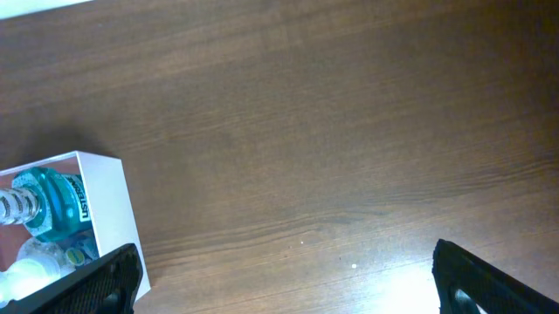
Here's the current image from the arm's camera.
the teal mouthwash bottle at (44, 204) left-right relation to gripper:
left
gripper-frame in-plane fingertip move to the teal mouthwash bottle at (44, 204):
left 23.1 centimetres and down 8.8 centimetres
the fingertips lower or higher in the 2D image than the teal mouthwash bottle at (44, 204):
lower
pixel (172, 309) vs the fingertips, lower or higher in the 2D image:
lower
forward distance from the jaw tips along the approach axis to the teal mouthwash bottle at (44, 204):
15.9 centimetres
